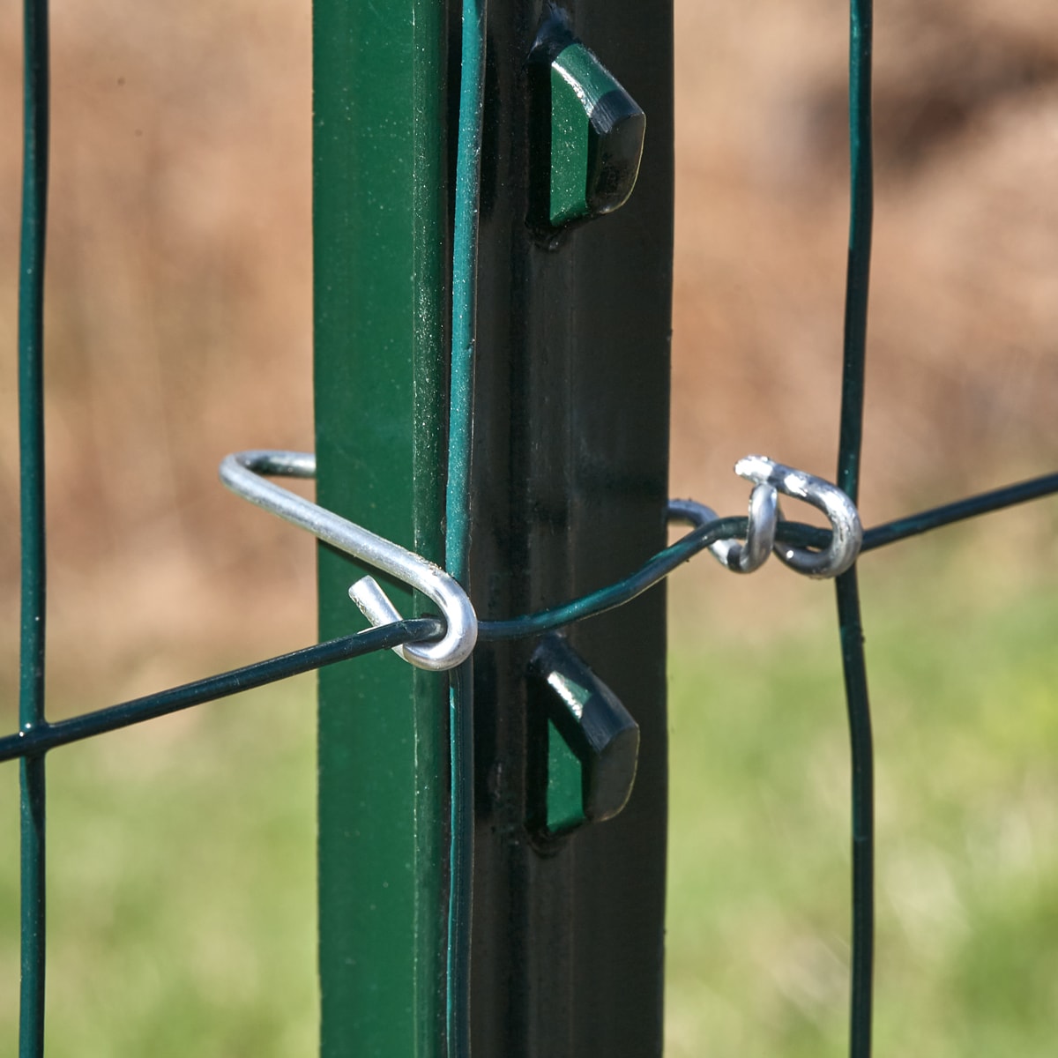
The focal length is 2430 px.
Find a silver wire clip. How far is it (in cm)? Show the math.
Position in the image: (364, 550)
Edge pixels: (234, 453), (472, 650)
Span in pixels = sqrt((472 - 234)^2 + (650 - 453)^2) = 309 px
Actual span ≈ 3.7 cm
Distance = focal length * actual span / span in pixels = 2430 * 3.7 / 309 = 29.1 cm
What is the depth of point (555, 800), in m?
0.317
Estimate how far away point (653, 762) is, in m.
0.337
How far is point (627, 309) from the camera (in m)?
0.321
